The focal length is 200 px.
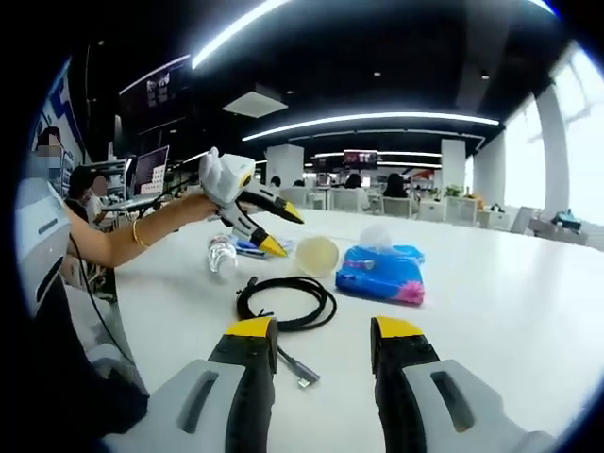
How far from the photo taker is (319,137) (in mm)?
5062

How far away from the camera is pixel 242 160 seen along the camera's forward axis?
0.906ft

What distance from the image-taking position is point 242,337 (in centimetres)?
8.3

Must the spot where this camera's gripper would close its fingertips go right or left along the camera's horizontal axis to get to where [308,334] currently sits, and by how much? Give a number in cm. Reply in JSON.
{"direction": "left", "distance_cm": 2.2}

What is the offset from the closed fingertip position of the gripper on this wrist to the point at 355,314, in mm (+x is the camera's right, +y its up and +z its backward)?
(38, -55, -113)

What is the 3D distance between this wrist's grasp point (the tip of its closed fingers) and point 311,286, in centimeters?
17.5

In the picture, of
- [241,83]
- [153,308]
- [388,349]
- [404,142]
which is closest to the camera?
[388,349]

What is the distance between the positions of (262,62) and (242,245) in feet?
9.56

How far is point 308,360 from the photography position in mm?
164

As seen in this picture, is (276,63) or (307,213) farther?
(276,63)

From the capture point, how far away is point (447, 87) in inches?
81.27

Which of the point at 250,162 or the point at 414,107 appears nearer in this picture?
the point at 250,162

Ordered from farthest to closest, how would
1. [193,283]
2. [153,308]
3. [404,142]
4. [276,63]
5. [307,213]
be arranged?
[404,142]
[276,63]
[307,213]
[193,283]
[153,308]

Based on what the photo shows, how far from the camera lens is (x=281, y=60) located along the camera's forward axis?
79.34 inches

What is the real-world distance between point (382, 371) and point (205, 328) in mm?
214

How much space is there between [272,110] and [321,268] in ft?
13.26

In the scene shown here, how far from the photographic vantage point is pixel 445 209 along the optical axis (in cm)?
246.7

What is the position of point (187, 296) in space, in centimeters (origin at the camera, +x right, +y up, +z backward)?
(-20.4, -10.5, -25.3)

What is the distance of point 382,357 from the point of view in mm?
70

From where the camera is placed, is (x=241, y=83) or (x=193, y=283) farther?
(x=241, y=83)

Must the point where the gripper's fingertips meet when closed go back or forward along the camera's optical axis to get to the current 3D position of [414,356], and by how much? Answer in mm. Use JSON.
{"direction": "back", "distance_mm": 63}

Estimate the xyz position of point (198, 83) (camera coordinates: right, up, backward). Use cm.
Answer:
(-196.4, 242.2, -218.8)

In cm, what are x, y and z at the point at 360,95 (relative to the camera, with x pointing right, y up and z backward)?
(77.5, 245.4, -300.4)

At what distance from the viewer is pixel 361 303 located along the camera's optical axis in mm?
268

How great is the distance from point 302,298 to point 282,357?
11.8cm

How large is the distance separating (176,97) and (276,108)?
3167 millimetres

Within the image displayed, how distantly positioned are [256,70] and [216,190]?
3127 mm
